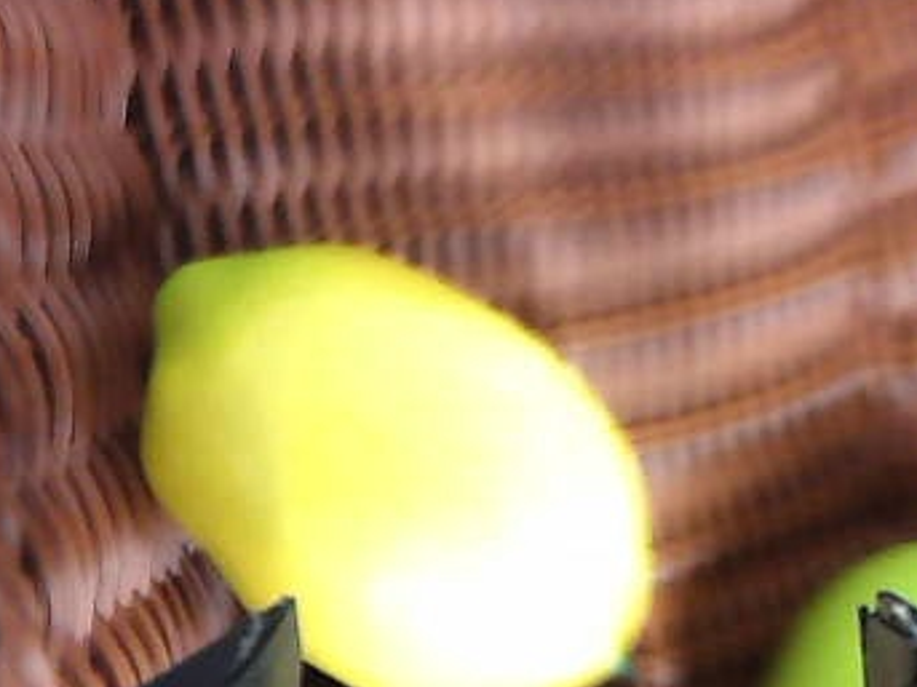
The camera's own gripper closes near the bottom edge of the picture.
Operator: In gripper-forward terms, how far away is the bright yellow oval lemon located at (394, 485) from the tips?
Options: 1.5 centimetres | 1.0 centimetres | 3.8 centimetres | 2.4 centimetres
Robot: 3.8 centimetres
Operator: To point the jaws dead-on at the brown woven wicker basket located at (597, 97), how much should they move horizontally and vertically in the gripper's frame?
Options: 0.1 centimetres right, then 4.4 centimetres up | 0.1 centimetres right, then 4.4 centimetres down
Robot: 0.1 centimetres right, then 4.4 centimetres up
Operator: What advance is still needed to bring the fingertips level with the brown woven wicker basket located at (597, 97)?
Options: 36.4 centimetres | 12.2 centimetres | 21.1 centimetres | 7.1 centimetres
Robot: 12.2 centimetres
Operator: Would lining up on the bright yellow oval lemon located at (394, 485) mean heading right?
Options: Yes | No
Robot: No
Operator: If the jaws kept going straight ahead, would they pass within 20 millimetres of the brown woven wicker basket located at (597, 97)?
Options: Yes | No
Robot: No
